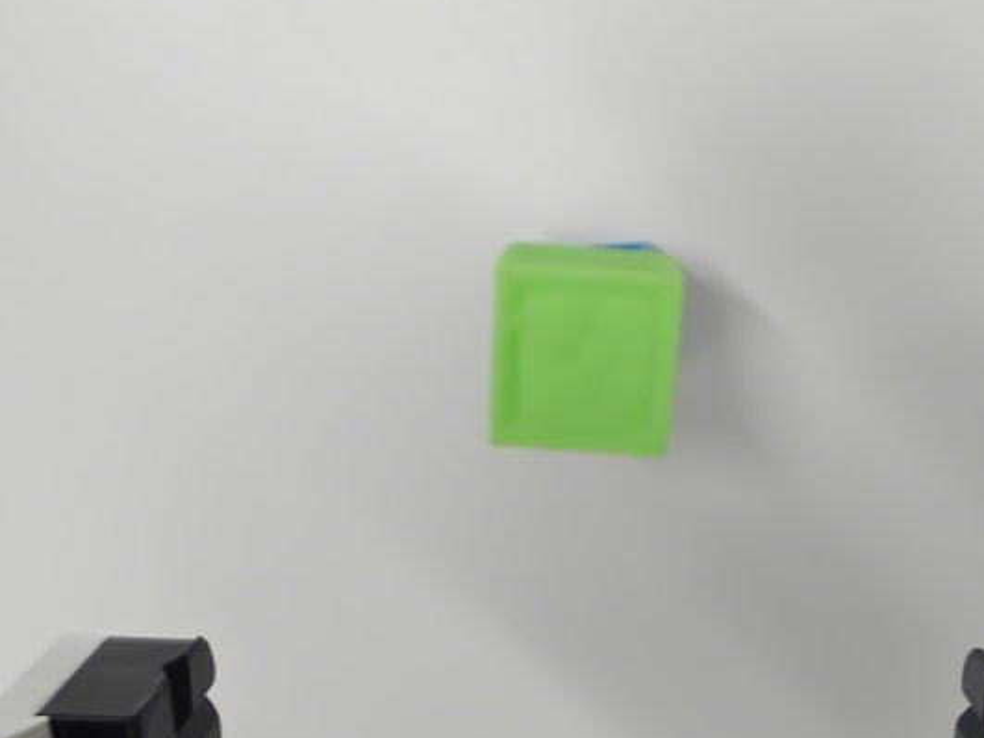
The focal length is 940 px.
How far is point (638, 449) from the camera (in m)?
0.280
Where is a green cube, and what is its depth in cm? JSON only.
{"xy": [586, 316], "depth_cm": 27.1}
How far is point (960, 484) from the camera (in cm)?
39.6
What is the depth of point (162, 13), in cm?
34.4
